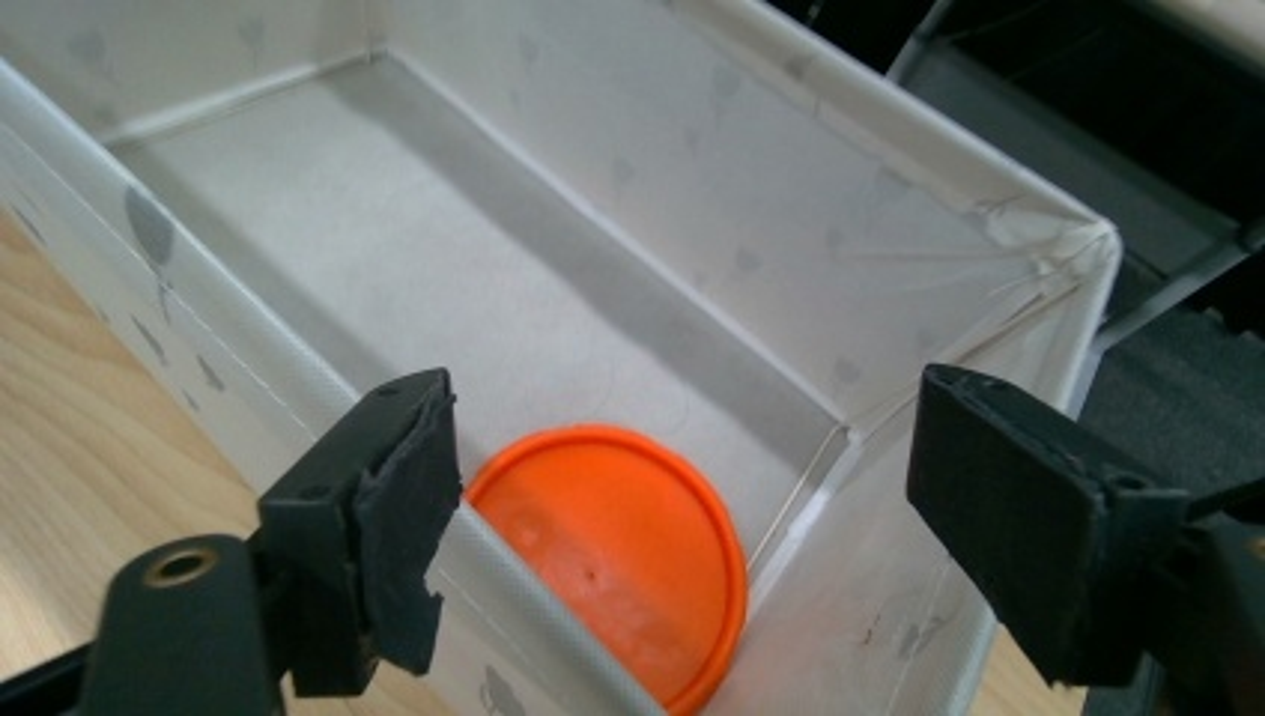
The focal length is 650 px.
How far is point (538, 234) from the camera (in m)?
0.435
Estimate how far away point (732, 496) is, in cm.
36.7
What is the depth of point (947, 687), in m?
0.152
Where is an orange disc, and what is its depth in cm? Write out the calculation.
Pixel: (607, 514)
Endpoints: (534, 435), (733, 646)
Size in pixels = √((733 − 534)² + (646 − 435)²) = 290 px
Physical size ≈ 13.0 cm
Distance from the camera = focal length × physical size ÷ size in pixels = 650 × 13.0 ÷ 290 = 29.1 cm
